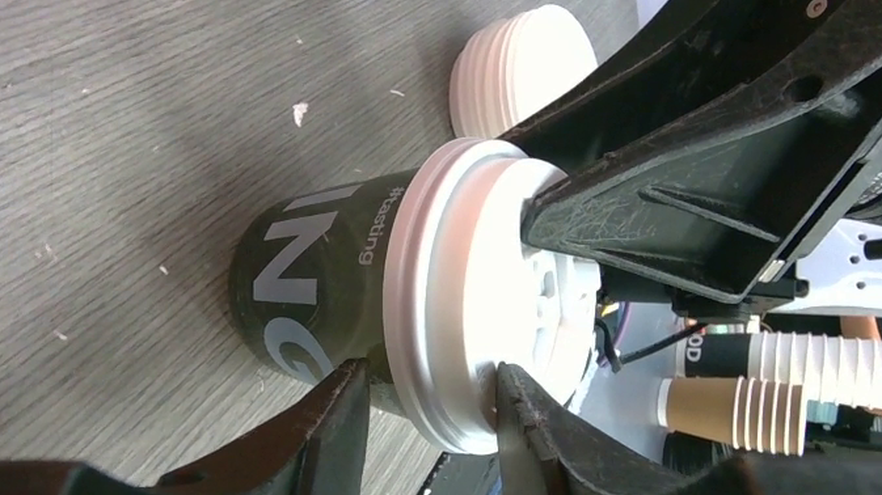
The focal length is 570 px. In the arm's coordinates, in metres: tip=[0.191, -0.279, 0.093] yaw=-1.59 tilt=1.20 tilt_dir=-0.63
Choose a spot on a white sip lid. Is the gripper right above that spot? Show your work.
White sip lid: at (489, 300)
Where the gripper would land: (286, 360)
Error right in the picture ≈ 0.002 m
Error up in the picture ≈ 0.019 m
Picture right, in the arm's axes = (cos(yaw), sin(yaw)) = (cos(-1.59), sin(-1.59)) = (-0.019, -1.000)
Picture up, in the arm's axes = (-sin(yaw), cos(yaw)) = (1.000, -0.019)
Move = error right × picture right + error up × picture up = 0.002 × (-0.019, -1.000) + 0.019 × (1.000, -0.019) = (0.019, -0.002) m
Target = tip + move = (0.191, -0.279) + (0.019, -0.002) = (0.210, -0.281) m
Length of the move = √(0.019² + (-0.002)²) = 0.019 m
Lined up (within 0.02 m)? 0.019 < 0.02, so yes
